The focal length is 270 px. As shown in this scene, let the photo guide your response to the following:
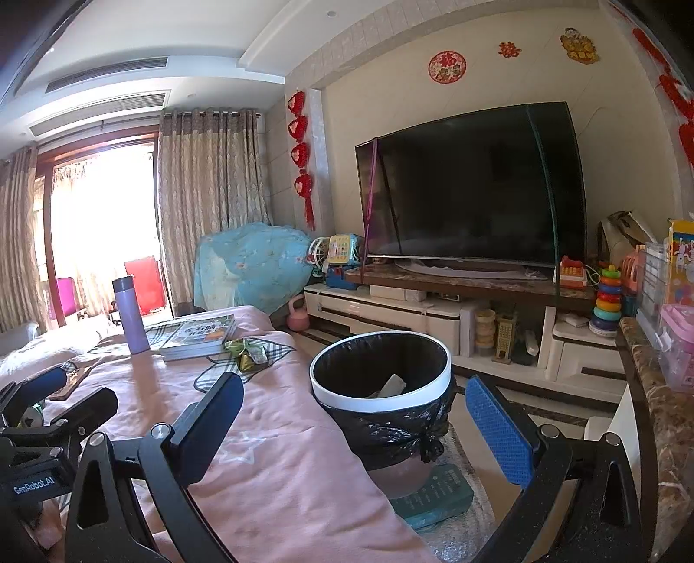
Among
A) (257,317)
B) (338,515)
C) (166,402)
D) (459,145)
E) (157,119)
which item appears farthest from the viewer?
(157,119)

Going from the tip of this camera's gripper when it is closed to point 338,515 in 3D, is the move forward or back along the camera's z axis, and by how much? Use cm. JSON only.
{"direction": "forward", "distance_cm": 2.5}

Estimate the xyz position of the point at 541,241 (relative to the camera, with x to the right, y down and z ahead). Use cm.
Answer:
(74.8, -21.6, 84.0)

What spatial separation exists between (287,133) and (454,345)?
225.3 centimetres

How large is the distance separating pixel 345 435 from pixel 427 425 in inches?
3.83

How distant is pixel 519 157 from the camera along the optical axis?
31.13 inches

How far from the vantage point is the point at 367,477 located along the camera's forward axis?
202mm

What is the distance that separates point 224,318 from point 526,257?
1096 millimetres

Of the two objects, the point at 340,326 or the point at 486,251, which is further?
the point at 340,326

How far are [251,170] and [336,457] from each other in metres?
2.73

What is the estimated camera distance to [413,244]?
1347 mm

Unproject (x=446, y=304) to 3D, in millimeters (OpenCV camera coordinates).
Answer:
(419, 35, 1137)

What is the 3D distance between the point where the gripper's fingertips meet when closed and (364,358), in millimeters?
325

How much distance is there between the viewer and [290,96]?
5.903 feet

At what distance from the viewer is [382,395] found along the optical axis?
35.2 cm

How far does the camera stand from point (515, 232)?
92.2 centimetres

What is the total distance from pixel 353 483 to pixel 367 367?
0.862 feet

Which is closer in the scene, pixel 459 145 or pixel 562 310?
pixel 562 310

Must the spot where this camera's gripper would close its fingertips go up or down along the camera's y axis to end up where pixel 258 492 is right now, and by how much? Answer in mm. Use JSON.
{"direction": "down", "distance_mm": 136}

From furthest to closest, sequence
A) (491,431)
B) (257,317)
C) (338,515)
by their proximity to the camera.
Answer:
1. (257,317)
2. (338,515)
3. (491,431)

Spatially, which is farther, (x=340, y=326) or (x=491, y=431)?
(x=340, y=326)

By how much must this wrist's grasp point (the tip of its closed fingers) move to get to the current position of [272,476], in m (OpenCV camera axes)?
(-0.074, 0.129, 0.068)

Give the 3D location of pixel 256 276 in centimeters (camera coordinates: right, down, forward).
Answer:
(-64.6, -14.0, 172.7)

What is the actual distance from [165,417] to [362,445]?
271 mm

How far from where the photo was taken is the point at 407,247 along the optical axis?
4.539 ft

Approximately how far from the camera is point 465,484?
13.28 inches

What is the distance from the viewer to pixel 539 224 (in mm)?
826
